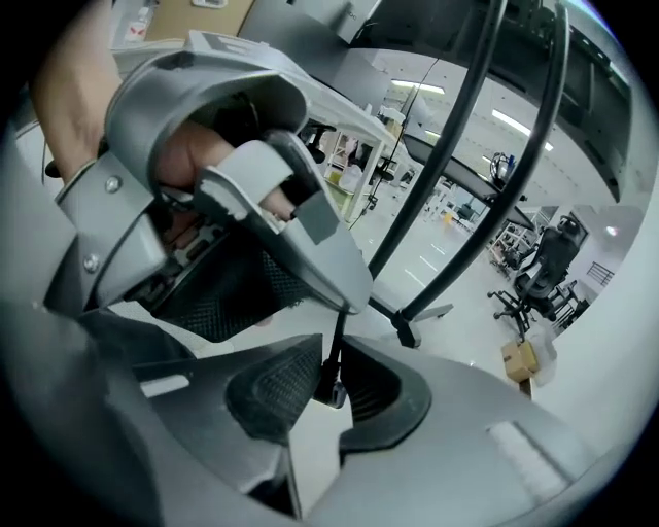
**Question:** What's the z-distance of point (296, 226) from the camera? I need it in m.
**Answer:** 0.069 m.

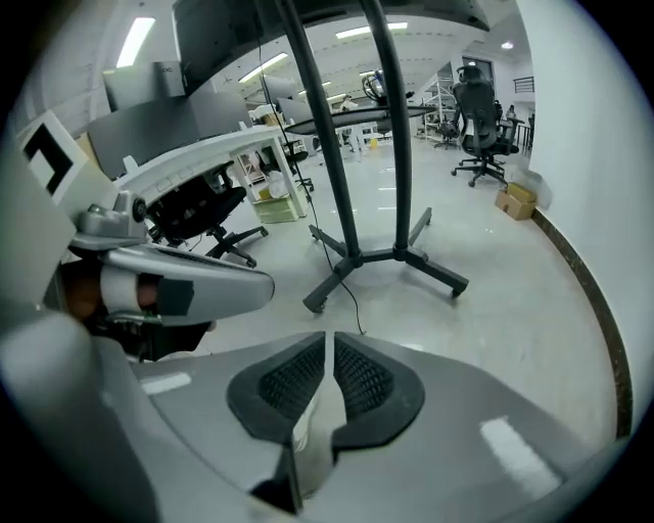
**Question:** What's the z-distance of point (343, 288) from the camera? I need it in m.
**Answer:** 0.663 m.

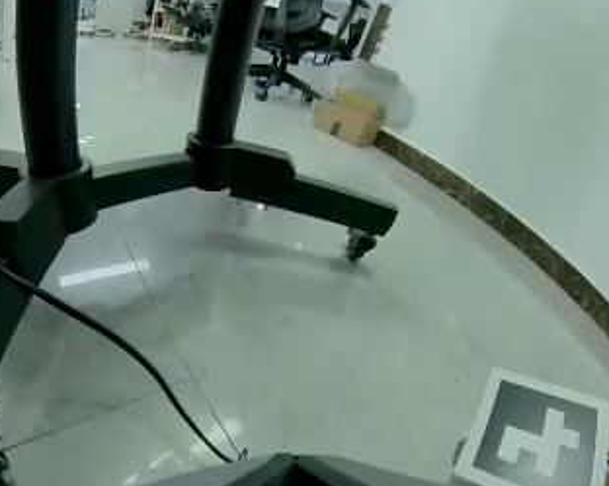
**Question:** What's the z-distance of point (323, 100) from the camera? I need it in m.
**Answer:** 1.365 m.

